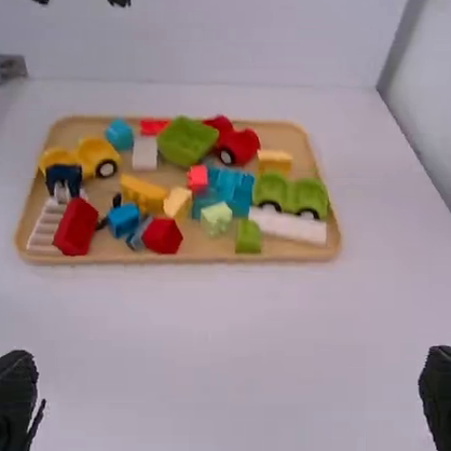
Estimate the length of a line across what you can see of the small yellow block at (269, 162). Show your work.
Real size ~ 4.7 cm
Edge pixels: (257, 161), (292, 164)
Size in the image = sqrt((292 - 257)**2 + (164 - 161)**2) = 35 px
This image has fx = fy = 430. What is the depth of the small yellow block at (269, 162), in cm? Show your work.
Distance from the camera = focal length * real size / size in the image = 430 * 4.7 / 35 = 57.7 cm
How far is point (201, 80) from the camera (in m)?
0.742
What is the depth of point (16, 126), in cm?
61.7
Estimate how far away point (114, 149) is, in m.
0.595
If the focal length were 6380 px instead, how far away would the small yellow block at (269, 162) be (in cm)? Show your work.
Distance from the camera = focal length * real size / size in the image = 6380 * 4.7 / 35 = 856.7 cm
